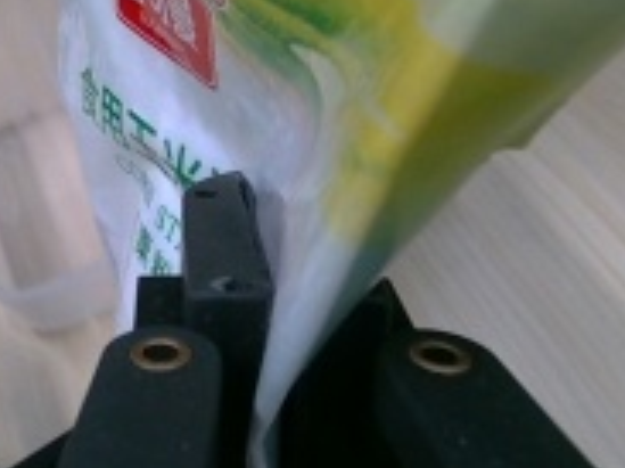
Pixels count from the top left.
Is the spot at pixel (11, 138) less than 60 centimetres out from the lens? Yes
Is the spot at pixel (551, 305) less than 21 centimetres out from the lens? No
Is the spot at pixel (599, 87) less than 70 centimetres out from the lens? Yes
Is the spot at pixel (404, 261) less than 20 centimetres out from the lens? No
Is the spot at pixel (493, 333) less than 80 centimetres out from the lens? Yes
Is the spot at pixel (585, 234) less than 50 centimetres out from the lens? Yes
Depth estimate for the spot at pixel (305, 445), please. ~7.9 centimetres
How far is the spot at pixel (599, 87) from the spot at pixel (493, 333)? ~14.8 centimetres
